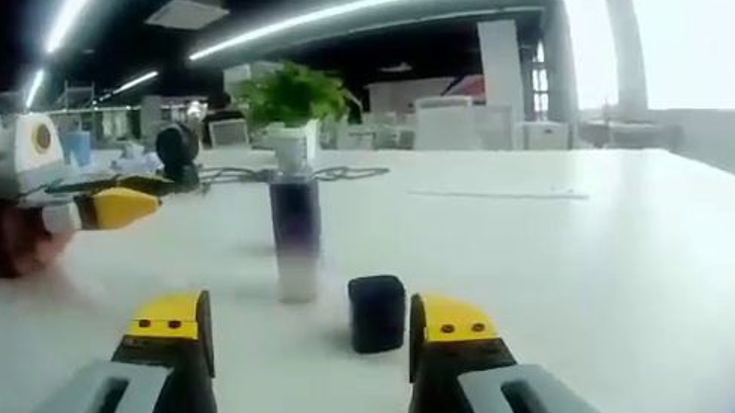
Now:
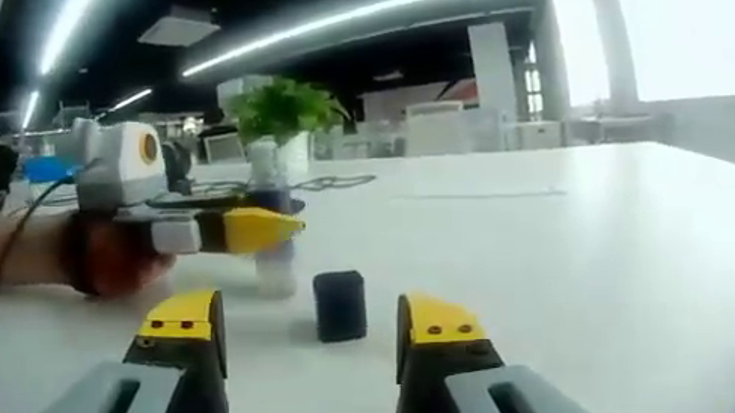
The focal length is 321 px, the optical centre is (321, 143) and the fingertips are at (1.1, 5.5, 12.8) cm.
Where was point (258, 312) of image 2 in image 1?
[276, 317]
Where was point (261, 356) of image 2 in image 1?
[275, 362]
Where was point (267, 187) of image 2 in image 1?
[295, 180]
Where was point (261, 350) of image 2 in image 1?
[276, 356]
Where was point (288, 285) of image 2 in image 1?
[311, 288]
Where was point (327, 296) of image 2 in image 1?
[364, 303]
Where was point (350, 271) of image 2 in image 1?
[385, 276]
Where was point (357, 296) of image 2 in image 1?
[397, 304]
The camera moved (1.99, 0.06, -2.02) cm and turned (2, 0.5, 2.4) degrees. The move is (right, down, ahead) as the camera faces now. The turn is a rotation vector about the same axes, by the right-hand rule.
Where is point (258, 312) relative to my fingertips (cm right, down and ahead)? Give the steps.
Same point in image 1: (276, 317)
Lens distortion: too large to triangulate
Estimated depth ≈ 20.1 cm
Right of the camera ≈ -4.5 cm
Down from the camera ≈ 12.0 cm
From the fingertips = (right, down, depth) - fingertips = (-4.5, 12.0, 20.1) - (1.1, 5.5, 12.8) = (-5.6, 6.5, 7.3) cm
Between the fingers? no
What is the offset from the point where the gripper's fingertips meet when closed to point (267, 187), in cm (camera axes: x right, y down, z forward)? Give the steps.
Same point in image 1: (295, 180)
Lens distortion: small
With the camera's turn undone = (295, 180) rotated by (-2, -0.5, -2.4) degrees = (294, 193)
Parallax in x = 294 - 267 = 27 px
Pixels from centre = 294 - 321 = -27 px
Depth = (focal length * move right - pixels from centre * move ahead) / parallax = (321 * 1.99 - (-27) * (-2.02)) / 27 = (638.79 - 54.54) / 27 = 584.25 / 27 = 21.6 cm
Right of the camera = (x - centre x) * depth / focal length = (267 - 321) * 21.6 / 321 = -3.6 cm
Down from the camera = (y - centre y) * depth / focal length = (187 - 143) * 21.6 / 321 = 3.0 cm
From the fingertips = (right, down, depth) - fingertips = (-3.6, 3.0, 21.6) - (1.1, 5.5, 12.8) = (-4.7, -2.5, 8.8) cm
Between the fingers? no
